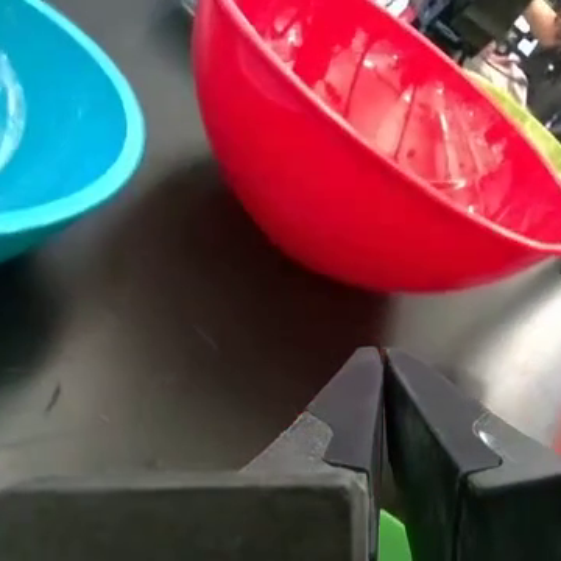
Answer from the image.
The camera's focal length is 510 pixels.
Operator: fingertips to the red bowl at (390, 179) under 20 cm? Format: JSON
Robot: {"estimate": true}
